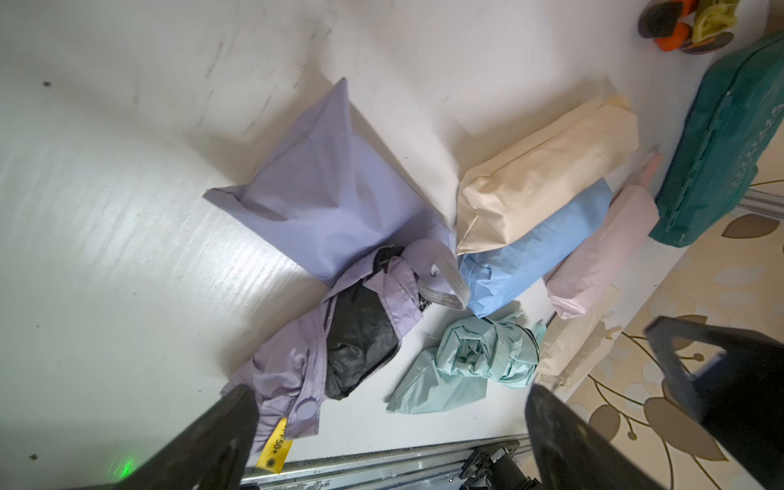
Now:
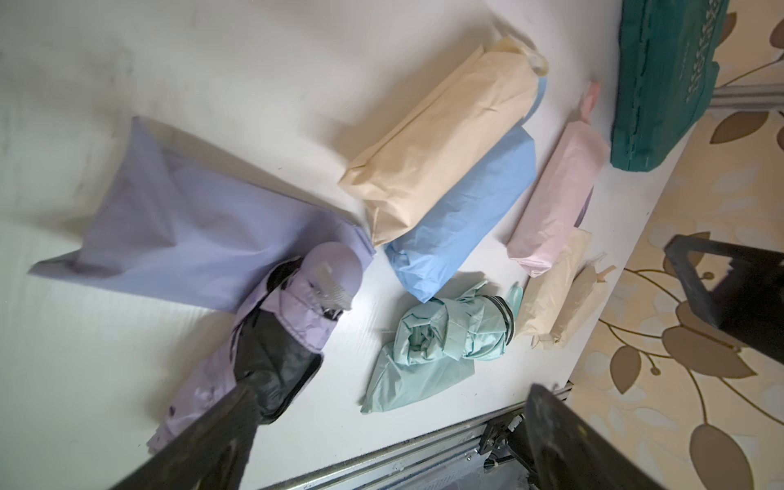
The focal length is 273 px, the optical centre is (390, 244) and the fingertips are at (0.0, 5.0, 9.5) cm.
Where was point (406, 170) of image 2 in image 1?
[525, 191]
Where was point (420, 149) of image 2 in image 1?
[539, 175]
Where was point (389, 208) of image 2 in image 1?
[500, 222]
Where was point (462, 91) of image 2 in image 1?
[581, 133]
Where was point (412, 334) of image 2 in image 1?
[460, 345]
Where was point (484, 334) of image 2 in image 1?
[520, 362]
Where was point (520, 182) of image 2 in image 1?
[589, 228]
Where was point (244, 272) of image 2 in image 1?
[355, 248]
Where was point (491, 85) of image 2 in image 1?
[606, 135]
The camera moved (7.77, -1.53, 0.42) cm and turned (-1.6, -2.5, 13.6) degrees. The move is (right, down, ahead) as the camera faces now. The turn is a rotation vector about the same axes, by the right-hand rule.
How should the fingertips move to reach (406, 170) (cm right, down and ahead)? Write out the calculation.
In image 1: (525, 191)
Lens distortion: small
Corrected for the turn = (525, 191) rotated by (1.6, 2.5, -13.6) degrees = (523, 149)
Parallax in x = 523 - 406 = 117 px
Pixels from centre = 523 - 390 = 133 px
Depth = (focal length · move right - pixels from centre · move ahead) / parallax = (273 · 7.77 - 133 · 0.42) / 117 = (2121.21 - 55.86) / 117 = 2065.35 / 117 = 17.7 cm
Right of the camera ≈ 1.1 cm
Down from the camera ≈ -4.4 cm
Offset = (right, down, depth) - fingertips = (1.1, -4.4, 17.7) - (0.0, 5.0, 9.5) = (1.1, -9.4, 8.2) cm
Between the fingers? no
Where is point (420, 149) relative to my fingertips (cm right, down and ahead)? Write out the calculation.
In image 1: (539, 175)
Lens distortion: small
Corrected for the turn = (539, 175) rotated by (1.6, 2.5, -13.6) degrees = (534, 129)
Parallax in x = 534 - 420 = 114 px
Pixels from centre = 534 - 390 = 144 px
Depth = (focal length · move right - pixels from centre · move ahead) / parallax = (273 · 7.77 - 144 · 0.42) / 114 = (2121.21 - 60.48) / 114 = 2060.73 / 114 = 18.1 cm
Right of the camera ≈ 2.0 cm
Down from the camera ≈ -5.9 cm
Offset = (right, down, depth) - fingertips = (2.0, -5.9, 18.1) - (0.0, 5.0, 9.5) = (2.0, -10.9, 8.6) cm
Between the fingers? no
